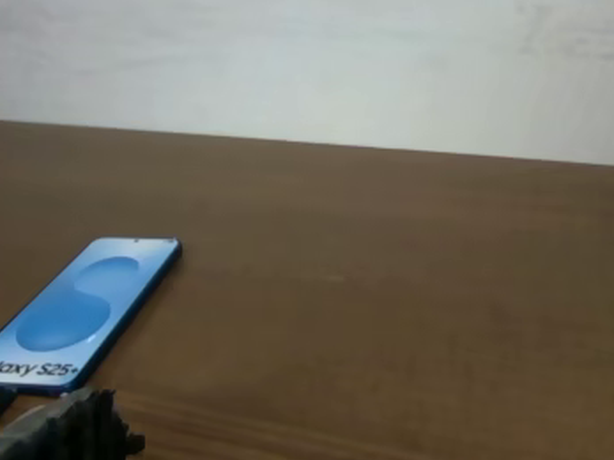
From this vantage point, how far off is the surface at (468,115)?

approximately 594 mm

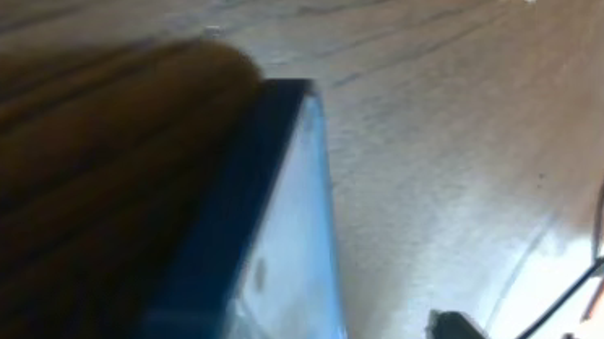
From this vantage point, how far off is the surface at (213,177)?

approximately 85 mm

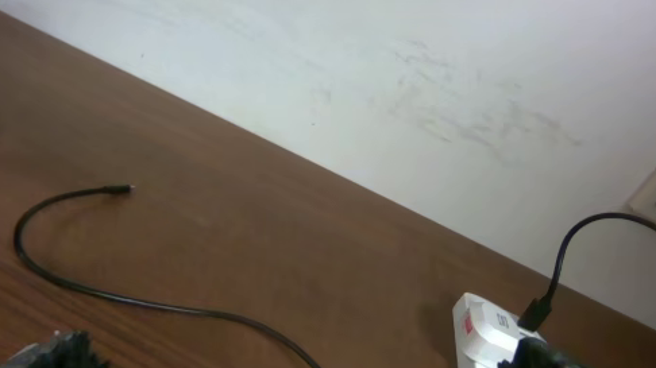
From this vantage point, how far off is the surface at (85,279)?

approximately 299 mm

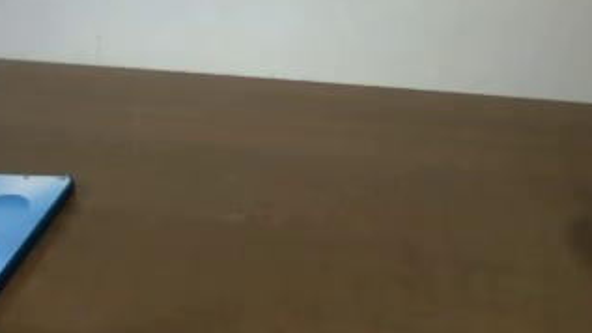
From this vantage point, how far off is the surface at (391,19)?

approximately 597 mm

